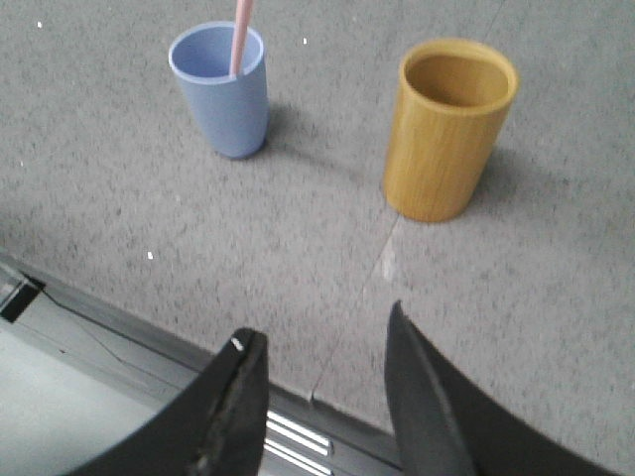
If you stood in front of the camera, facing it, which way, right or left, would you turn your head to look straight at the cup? Right.
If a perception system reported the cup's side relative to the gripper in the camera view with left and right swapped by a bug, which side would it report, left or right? Right.
